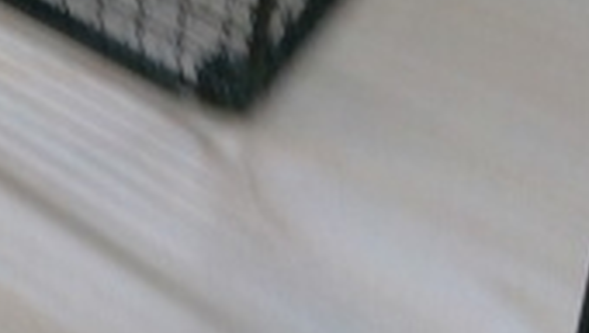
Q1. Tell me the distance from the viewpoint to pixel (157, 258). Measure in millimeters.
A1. 190mm

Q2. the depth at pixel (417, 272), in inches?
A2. 8.0in

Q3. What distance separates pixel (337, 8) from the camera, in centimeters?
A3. 25.0cm

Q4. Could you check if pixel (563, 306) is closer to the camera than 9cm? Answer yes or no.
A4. No

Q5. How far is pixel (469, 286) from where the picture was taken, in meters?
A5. 0.204m

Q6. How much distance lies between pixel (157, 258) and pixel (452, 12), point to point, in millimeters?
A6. 130mm

